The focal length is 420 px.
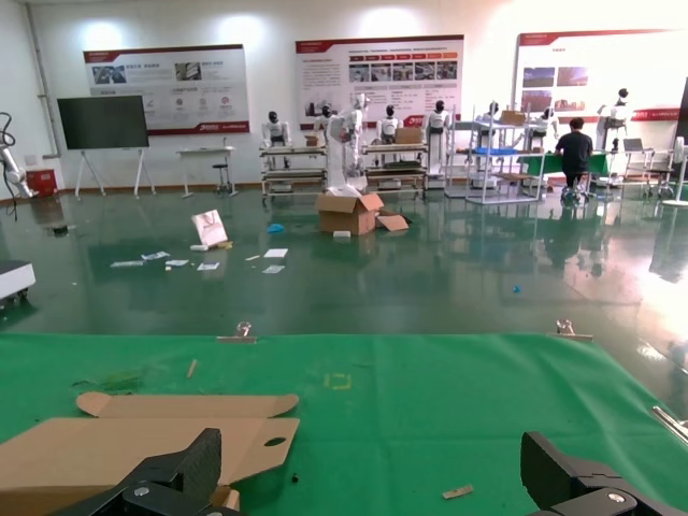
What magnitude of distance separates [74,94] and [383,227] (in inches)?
225.52

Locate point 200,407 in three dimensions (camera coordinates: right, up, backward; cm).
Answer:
(-20.0, -20.2, -57.4)

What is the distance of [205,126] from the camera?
707.5 centimetres

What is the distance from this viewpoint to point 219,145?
23.611 feet

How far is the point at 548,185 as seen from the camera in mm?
6671

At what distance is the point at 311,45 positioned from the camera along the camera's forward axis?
268.08 inches

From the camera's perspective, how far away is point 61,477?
40.5 cm

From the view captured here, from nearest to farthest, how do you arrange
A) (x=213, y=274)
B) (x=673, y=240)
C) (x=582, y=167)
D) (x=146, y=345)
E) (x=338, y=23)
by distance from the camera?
(x=146, y=345) → (x=213, y=274) → (x=673, y=240) → (x=582, y=167) → (x=338, y=23)

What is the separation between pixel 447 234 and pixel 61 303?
11.940ft

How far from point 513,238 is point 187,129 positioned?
548.5cm

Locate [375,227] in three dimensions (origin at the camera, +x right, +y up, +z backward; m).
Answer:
(0.334, 0.380, -4.816)

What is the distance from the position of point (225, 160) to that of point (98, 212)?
7.207 ft

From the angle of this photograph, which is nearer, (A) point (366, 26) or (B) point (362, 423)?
(B) point (362, 423)

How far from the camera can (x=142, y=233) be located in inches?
190.56

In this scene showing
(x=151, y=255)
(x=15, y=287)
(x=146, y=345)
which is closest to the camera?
(x=146, y=345)

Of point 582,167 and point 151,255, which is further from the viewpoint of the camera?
point 582,167

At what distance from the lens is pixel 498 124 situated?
6.19 metres

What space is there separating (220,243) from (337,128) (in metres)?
2.46

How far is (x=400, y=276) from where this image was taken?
11.662 ft

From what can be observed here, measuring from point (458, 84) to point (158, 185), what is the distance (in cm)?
537.1

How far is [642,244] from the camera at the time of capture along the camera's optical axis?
4399 mm

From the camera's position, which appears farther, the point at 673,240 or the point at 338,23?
the point at 338,23

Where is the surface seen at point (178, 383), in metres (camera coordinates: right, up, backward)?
(-0.255, -0.187, -0.638)
